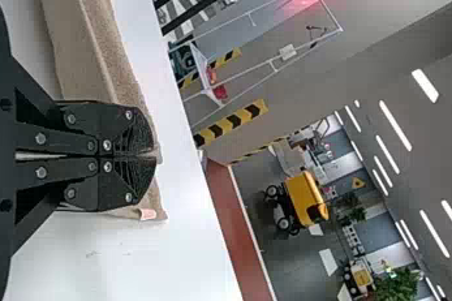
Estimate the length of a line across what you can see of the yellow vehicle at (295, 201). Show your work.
Real size ~ 69.8 cm
Opposite edges: (286, 181), (306, 225)
Size in the image = sqrt((306 - 286)**2 + (225 - 181)**2) = 48 px
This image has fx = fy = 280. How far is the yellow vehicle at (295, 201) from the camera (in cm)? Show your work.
Depth = focal length * real size / size in the image = 280 * 69.8 / 48 = 407.2 cm
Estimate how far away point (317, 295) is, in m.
4.452
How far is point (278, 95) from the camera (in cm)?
236.2
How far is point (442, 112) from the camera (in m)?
3.798
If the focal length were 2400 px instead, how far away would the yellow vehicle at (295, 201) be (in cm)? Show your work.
Depth = focal length * real size / size in the image = 2400 * 69.8 / 48 = 3490.0 cm
